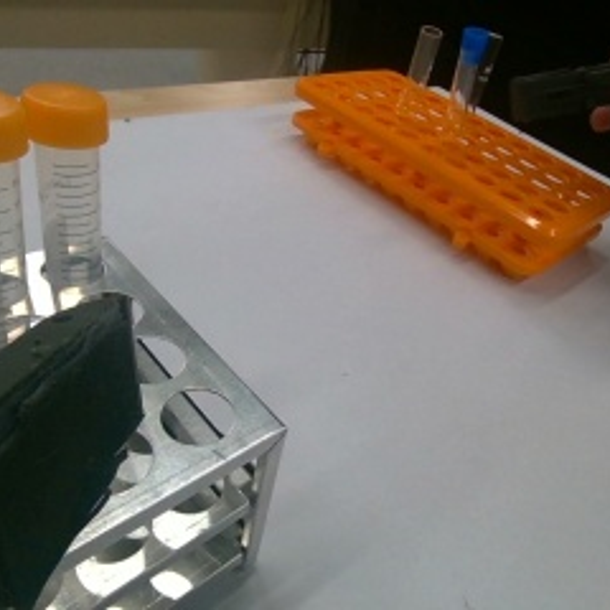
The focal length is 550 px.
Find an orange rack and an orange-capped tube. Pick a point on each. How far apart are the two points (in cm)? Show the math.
Orange rack: at (517, 207), depth ≈ 34.8 cm
Orange-capped tube: at (64, 105), depth ≈ 14.1 cm
Offset across the image ≈ 17.9 cm
Depth offset = 34.8 - 14.1 = 20.7 cm
Straight-line distance = √(offset across the image² + depth offset²) = √(17.9² + 20.7²) = 27.4 cm
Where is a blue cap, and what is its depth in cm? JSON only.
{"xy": [476, 34], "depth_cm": 34.4}
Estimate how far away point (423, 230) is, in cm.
39.5
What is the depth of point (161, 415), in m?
0.140
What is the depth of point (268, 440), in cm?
14.4
